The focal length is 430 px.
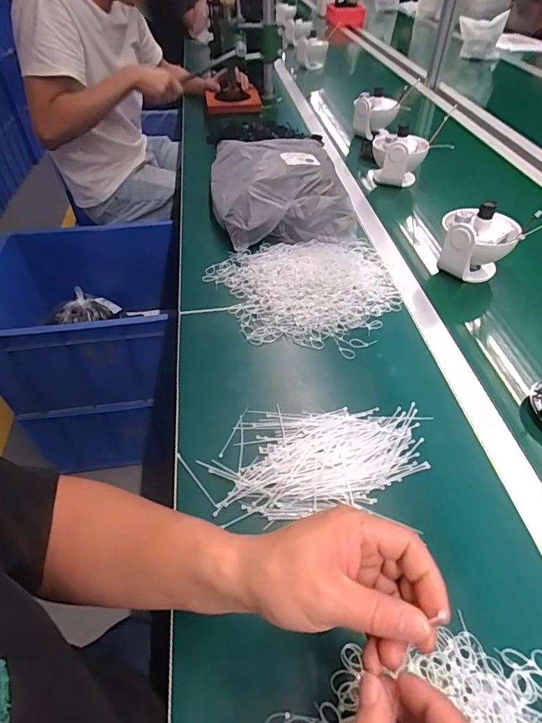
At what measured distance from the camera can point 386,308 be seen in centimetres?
64.7

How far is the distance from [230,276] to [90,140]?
0.668m

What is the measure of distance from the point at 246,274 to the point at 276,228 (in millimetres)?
125

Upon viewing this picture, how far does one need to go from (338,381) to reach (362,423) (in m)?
0.071

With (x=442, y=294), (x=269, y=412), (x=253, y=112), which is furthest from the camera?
(x=253, y=112)

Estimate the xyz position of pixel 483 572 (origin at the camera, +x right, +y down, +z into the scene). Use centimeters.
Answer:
(19.7, 19.6, 39.6)

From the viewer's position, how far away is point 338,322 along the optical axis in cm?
62.1

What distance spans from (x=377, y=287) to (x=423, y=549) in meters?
0.476

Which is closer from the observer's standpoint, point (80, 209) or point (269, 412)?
point (269, 412)

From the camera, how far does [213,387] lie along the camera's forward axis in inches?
21.36

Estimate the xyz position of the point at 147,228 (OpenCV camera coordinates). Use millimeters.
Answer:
(-332, -356, 1144)

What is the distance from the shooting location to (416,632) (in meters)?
0.249

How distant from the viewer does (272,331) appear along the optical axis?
614 millimetres

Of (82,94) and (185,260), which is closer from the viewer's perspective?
(185,260)

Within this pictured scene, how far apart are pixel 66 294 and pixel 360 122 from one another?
914 millimetres

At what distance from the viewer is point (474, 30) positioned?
166.3 cm

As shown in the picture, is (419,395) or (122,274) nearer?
(419,395)

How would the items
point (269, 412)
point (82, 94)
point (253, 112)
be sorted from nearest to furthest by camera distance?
point (269, 412) < point (82, 94) < point (253, 112)

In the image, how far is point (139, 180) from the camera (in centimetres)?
121.9

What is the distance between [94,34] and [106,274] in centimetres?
54.1

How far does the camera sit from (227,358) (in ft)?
1.883

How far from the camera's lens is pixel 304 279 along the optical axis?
66.9 centimetres

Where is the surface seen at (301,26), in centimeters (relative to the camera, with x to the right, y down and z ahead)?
(13.2, -145.5, 185.4)
